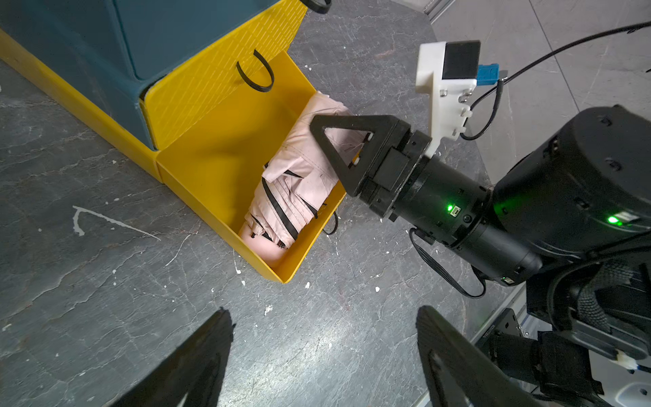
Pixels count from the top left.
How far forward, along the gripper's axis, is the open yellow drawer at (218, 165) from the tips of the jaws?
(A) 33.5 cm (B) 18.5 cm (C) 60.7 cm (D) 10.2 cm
B
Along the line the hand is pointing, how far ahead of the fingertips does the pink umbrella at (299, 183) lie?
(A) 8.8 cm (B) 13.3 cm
B
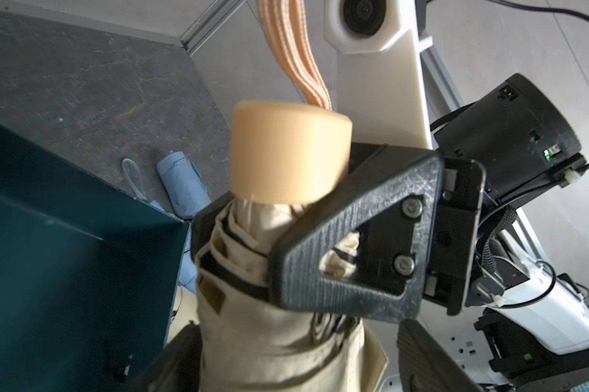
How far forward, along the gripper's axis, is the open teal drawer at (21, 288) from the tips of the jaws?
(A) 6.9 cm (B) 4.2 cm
A
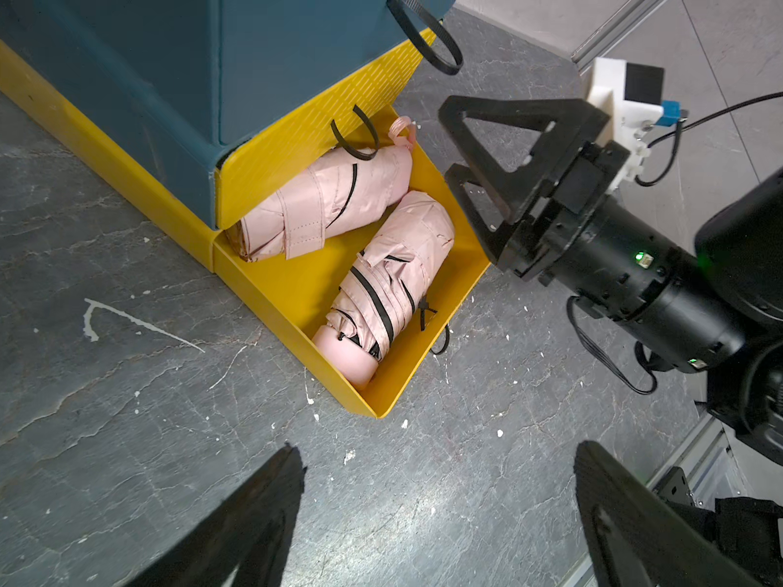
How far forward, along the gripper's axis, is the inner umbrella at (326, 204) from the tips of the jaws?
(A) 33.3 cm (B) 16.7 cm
B
